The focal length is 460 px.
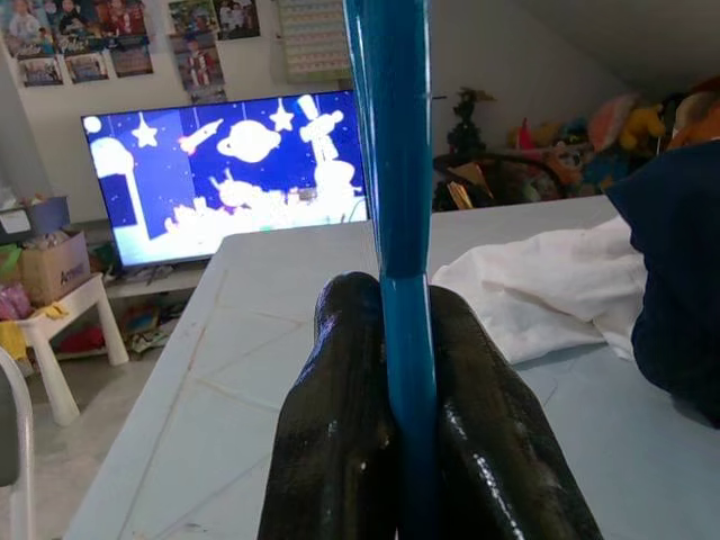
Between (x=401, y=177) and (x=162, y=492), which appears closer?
(x=401, y=177)

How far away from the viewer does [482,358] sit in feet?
0.221

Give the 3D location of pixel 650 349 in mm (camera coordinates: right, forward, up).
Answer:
(175, 280, -48)

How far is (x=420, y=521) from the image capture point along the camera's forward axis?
0.062m

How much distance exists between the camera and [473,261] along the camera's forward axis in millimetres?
399

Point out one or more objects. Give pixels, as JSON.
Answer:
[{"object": "TV screen", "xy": [226, 169]}]

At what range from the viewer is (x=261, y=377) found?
0.321 meters

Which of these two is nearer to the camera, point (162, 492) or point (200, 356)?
point (162, 492)

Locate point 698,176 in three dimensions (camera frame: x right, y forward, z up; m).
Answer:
(0.176, 0.242, 0.050)

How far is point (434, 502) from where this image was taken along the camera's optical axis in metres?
0.061

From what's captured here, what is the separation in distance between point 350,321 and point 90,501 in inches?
9.23

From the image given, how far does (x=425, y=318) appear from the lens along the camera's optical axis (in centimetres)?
6.4

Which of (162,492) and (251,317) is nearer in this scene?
(162,492)

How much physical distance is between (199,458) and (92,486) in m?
0.055

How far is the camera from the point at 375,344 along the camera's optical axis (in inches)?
2.77

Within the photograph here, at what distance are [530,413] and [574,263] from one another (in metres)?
0.314

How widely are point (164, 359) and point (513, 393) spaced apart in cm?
35.1

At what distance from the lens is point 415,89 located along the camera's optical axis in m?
0.059
